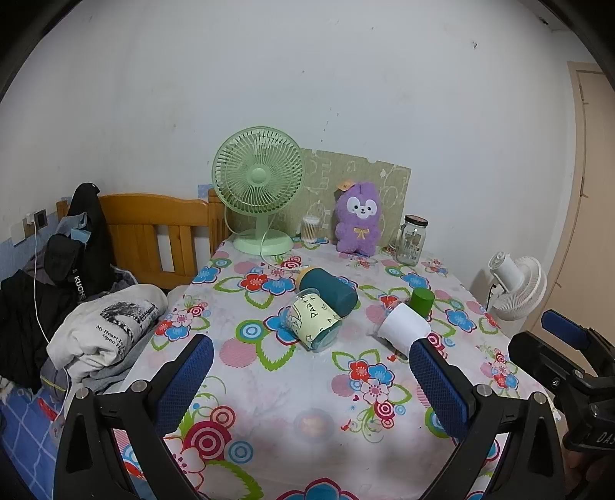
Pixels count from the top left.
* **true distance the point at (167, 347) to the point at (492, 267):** 1.017 m.
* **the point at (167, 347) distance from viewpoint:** 0.297 m.
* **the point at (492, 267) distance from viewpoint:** 0.709 m.
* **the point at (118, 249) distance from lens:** 0.731 m.
